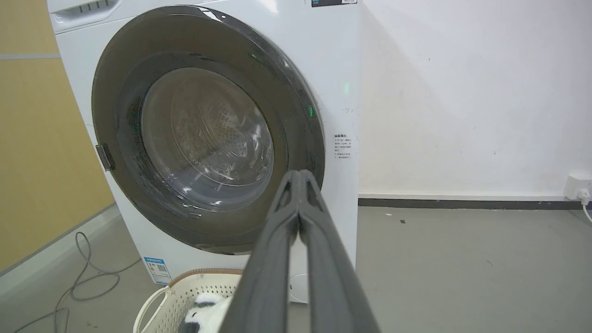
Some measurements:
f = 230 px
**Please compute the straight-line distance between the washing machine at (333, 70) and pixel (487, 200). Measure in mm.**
952 millimeters

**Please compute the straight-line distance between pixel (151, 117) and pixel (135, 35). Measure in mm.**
167 millimeters

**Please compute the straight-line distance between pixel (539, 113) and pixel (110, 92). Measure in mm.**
1251 millimeters

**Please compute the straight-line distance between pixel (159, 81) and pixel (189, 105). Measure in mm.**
69 millimeters

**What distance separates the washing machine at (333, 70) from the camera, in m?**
0.365 meters

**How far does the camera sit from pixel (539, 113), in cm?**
74.3 centimeters

